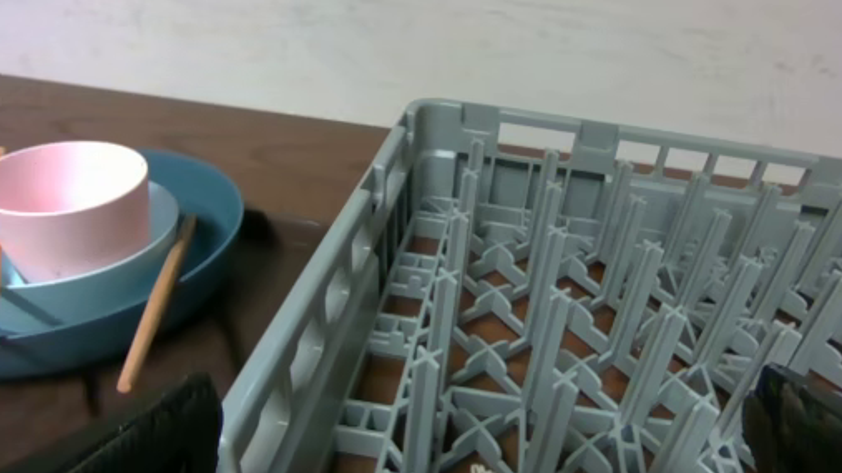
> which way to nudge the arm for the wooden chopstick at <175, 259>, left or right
Left
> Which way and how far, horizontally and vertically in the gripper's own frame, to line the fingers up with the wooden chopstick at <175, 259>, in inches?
6.6 inches to the left, 2.9 inches down
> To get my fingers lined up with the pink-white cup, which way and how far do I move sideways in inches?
9.2 inches to the left
